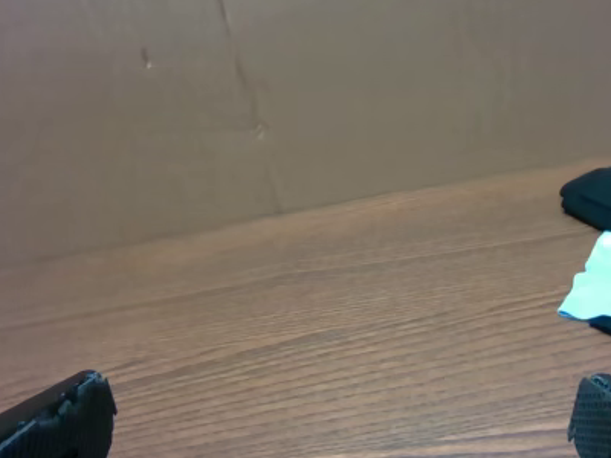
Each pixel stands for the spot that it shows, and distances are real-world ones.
Q: distance from the spot at pixel (78, 365) to the spot at pixel (510, 307)? A rough figure will do.
A: 374 mm
Q: How far back from the lens is the spot at pixel (342, 359)? A rough figure will do.
A: 375 mm
Q: Which would the camera see as farther away: the spot at pixel (440, 440) or the spot at pixel (510, 307)?
A: the spot at pixel (510, 307)
Q: What's the camera depth reading for the spot at pixel (80, 182)? A rough figure will do.
A: 645 mm
